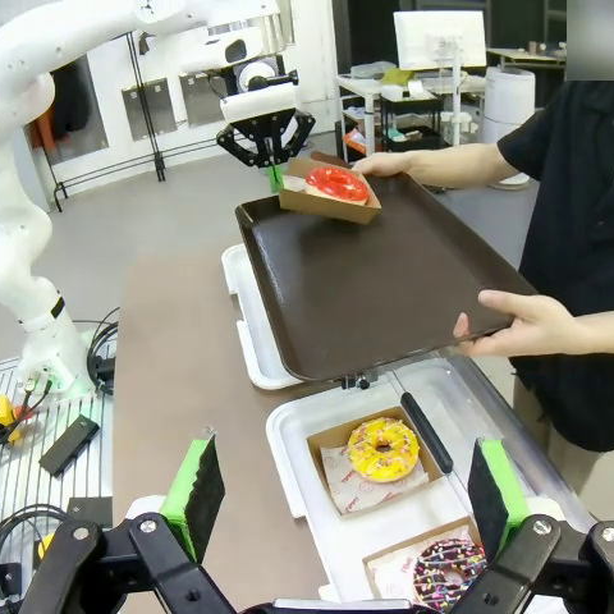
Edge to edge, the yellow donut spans 9.2 cm.
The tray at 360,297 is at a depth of 55.9 cm.
